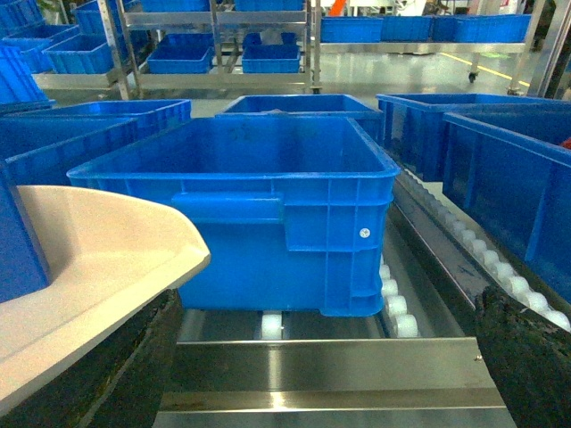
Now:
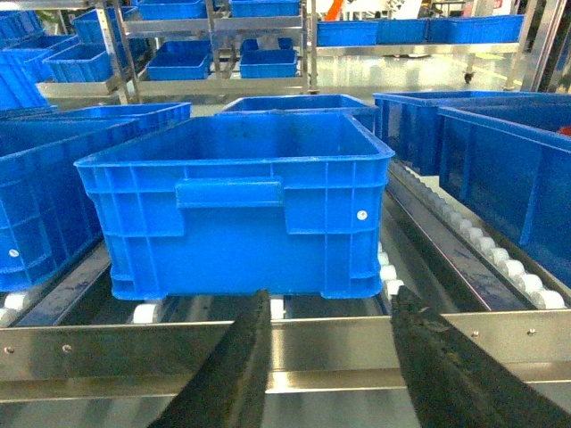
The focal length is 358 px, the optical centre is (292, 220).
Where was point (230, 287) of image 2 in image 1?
[227, 302]
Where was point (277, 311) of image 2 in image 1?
[275, 328]
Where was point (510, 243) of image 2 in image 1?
[514, 257]
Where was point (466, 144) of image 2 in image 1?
[471, 153]
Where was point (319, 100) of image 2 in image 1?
[322, 101]
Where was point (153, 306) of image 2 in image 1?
hidden
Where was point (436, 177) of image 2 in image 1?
[440, 184]
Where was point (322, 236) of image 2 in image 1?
[323, 254]
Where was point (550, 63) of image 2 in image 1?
[559, 67]
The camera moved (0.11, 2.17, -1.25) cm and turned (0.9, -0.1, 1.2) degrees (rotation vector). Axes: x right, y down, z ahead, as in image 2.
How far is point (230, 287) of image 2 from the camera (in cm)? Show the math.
Match in image 1: (227, 302)
Lens distortion: small
With the camera's turn undone = (227, 302) rotated by (-0.9, 0.1, -1.2) degrees = (229, 309)
Disparity in y = 309 − 287 = 22 px
Pixels from centre = 309 − 220 = 89 px
Depth = (focal length × move down − pixels from centre × move ahead) / disparity = (358 × 2.17 − 89 × (-1.25)) / 22 = (776.86 − (-111.25)) / 22 = 888.11 / 22 = 40.4 cm
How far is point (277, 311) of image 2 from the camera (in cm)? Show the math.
Match in image 1: (275, 328)
Lens distortion: small
With the camera's turn undone = (275, 328) rotated by (-0.9, 0.1, -1.2) degrees = (278, 334)
Disparity in y = 334 − 311 = 23 px
Pixels from centre = 334 − 220 = 114 px
Depth = (focal length × move down − pixels from centre × move ahead) / disparity = (358 × 2.17 − 114 × (-1.25)) / 23 = (776.86 − (-142.5)) / 23 = 919.36 / 23 = 40.0 cm
